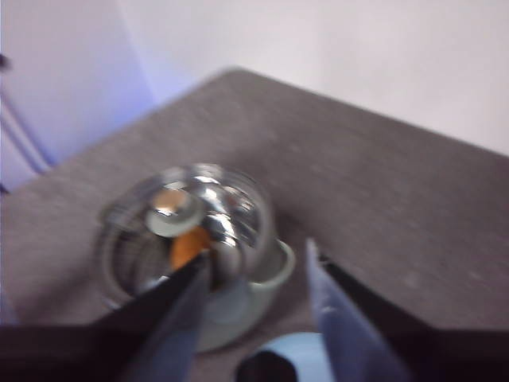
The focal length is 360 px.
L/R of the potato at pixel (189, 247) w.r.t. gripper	Left.
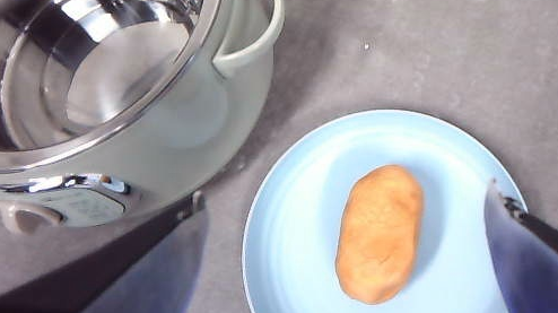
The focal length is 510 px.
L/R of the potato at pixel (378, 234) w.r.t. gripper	Right.
